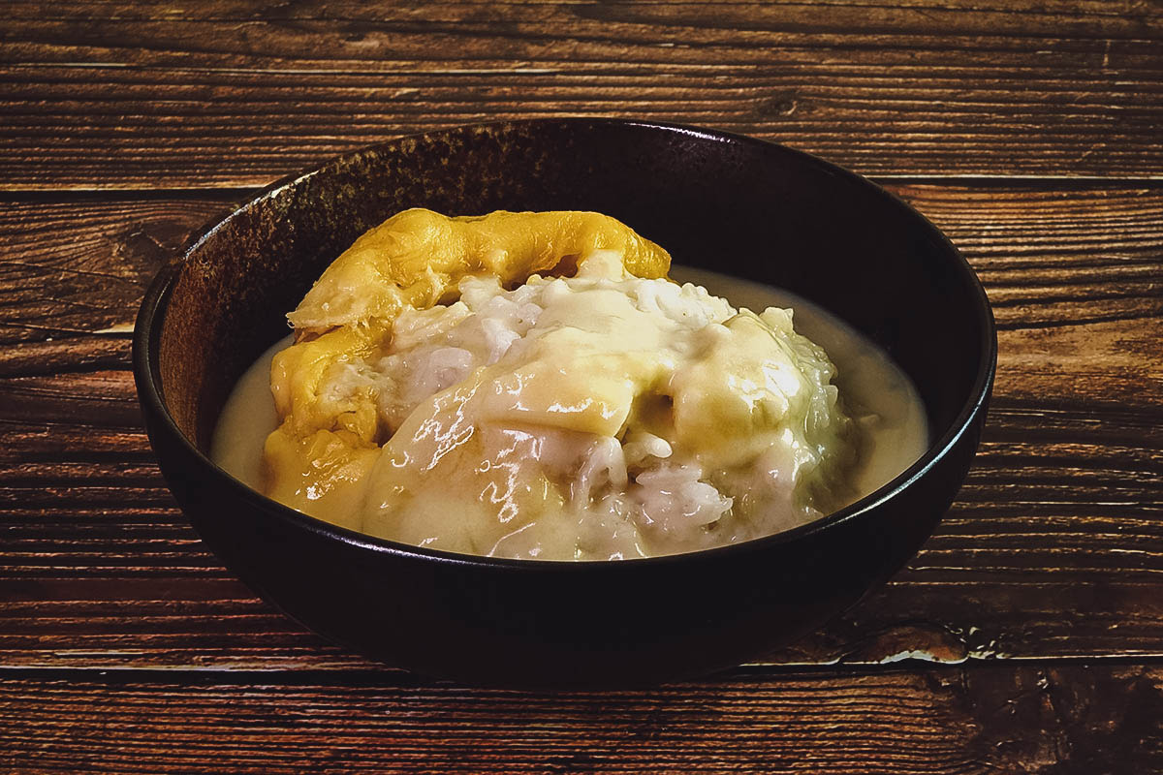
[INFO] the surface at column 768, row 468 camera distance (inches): 13.8
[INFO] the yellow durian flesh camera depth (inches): 15.0
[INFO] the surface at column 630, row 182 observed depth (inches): 17.2
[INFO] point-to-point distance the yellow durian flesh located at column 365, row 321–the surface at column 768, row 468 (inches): 3.4
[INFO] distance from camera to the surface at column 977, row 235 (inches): 21.3
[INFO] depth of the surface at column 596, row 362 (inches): 13.5
